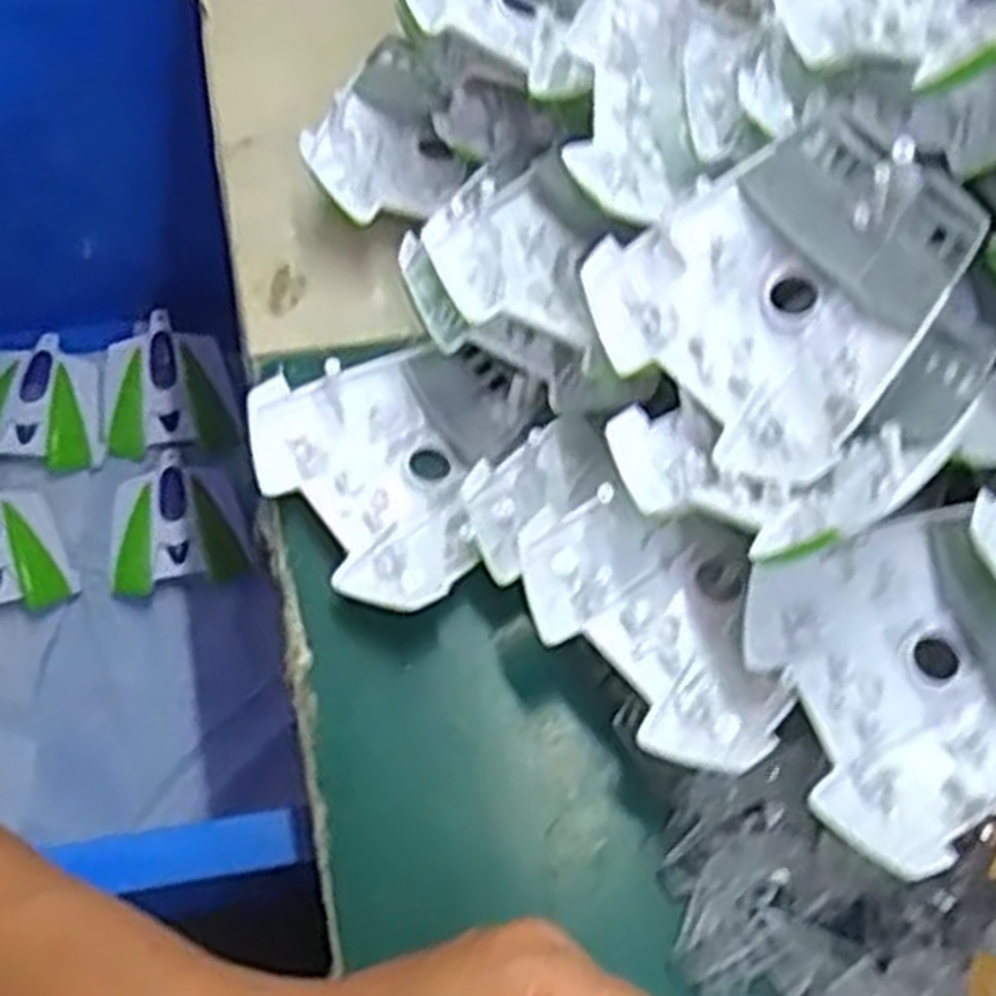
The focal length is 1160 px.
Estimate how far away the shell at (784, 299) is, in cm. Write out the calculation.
Opposite edges: (946, 176), (720, 466)
True size ≈ 11.9 cm
Size in the image = √((946 - 720)² + (466 - 176)²) = 368 px
Depth = focal length × true size / size in the image = 1160 × 11.9 / 368 = 37.5 cm
